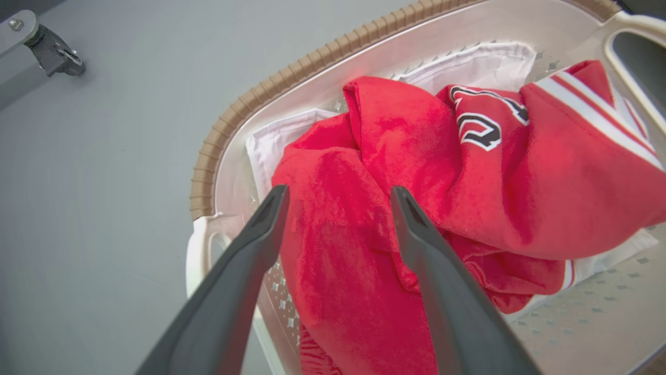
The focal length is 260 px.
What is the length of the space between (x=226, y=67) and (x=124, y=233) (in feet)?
0.768

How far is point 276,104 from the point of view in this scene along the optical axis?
0.158m

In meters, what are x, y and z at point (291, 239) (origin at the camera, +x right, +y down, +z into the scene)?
(-0.021, 0.031, 0.133)

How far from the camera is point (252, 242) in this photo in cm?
7.7

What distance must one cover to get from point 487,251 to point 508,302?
0.153ft

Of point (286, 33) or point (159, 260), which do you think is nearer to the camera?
point (159, 260)

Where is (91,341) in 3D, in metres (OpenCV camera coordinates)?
(-0.270, 0.182, 0.266)

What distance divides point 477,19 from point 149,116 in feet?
1.190

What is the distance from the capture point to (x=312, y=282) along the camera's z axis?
0.419 feet

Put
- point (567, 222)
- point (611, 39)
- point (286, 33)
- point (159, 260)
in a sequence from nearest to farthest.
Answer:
point (567, 222) < point (611, 39) < point (159, 260) < point (286, 33)

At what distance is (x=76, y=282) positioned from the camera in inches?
11.01

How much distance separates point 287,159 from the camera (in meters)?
0.154

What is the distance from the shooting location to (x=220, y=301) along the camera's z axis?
6.1 cm

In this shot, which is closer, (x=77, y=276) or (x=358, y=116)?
(x=358, y=116)

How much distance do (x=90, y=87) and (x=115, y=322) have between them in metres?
0.301

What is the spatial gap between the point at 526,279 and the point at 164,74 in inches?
17.13

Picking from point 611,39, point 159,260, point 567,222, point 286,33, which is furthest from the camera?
point 286,33

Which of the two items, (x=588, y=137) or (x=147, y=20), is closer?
(x=588, y=137)

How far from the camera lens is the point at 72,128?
1.044 ft

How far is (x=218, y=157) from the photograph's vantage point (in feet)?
0.477

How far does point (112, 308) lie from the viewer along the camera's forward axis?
272 mm

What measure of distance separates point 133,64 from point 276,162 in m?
0.314

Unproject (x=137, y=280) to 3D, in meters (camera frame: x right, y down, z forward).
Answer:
(-0.219, 0.114, 0.277)
